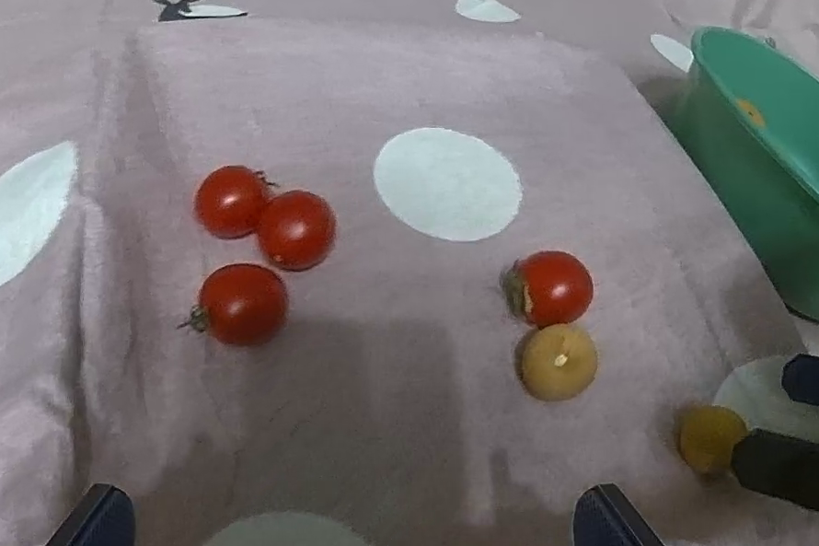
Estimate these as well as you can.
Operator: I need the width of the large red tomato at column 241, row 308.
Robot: It's about 2.9 centimetres across.
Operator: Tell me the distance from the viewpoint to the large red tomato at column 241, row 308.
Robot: Looks like 17.5 centimetres.
